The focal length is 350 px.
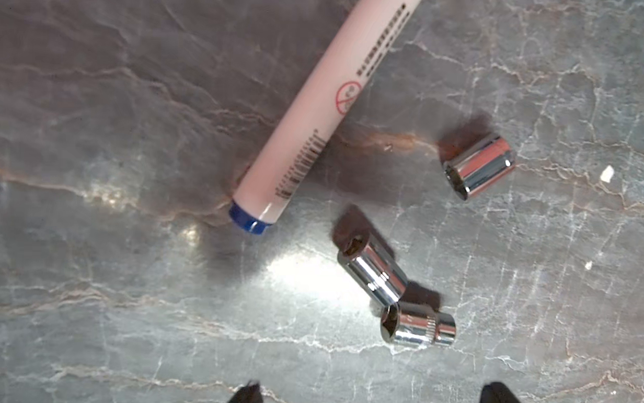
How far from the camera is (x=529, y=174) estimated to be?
0.14m

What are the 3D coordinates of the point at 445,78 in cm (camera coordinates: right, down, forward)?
(4.5, -4.1, 12.2)

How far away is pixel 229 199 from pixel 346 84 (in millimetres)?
54

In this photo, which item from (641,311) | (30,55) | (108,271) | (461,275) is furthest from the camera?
(641,311)

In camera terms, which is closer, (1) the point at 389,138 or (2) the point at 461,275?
(1) the point at 389,138

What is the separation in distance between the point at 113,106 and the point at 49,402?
102mm

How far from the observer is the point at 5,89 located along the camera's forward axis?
0.358 feet

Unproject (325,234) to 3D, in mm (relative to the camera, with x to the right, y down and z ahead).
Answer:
(2, 12, 134)

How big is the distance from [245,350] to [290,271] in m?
0.04

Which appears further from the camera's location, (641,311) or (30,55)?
(641,311)

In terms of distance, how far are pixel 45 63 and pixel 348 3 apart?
8.6 cm

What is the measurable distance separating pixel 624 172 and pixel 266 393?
0.605 feet

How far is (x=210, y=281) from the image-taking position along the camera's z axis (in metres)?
0.13

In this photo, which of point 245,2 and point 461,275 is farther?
point 461,275

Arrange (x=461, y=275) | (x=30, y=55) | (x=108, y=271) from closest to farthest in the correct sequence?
1. (x=30, y=55)
2. (x=108, y=271)
3. (x=461, y=275)

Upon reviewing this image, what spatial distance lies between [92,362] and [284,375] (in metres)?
0.07

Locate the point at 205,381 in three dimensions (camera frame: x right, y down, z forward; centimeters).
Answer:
(-4.4, 6.6, 14.6)

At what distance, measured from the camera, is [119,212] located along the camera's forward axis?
0.12 meters

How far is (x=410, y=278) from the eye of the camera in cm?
14.6

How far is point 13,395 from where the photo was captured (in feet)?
0.45

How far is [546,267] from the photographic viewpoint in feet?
0.51

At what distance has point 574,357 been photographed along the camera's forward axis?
0.575 feet

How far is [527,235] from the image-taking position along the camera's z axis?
0.483ft
